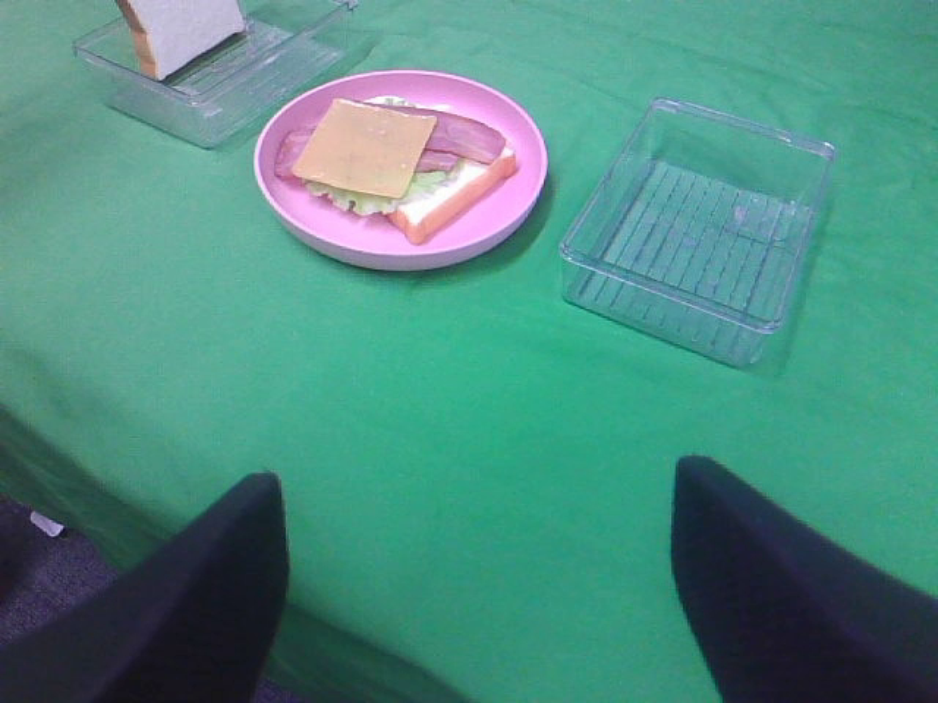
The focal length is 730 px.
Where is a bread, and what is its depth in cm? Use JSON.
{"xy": [418, 218], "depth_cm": 48.0}
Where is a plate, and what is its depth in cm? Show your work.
Pixel: (370, 242)
Edges: (255, 170), (545, 170)
Size in pixels = 545 - 255 = 290 px
Physical size ≈ 19.7 cm
Distance = focal length * physical size / size in pixels = 730 * 19.7 / 290 = 49.6 cm
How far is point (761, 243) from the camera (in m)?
0.51
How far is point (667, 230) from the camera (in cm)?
51.1
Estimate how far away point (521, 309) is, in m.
0.46
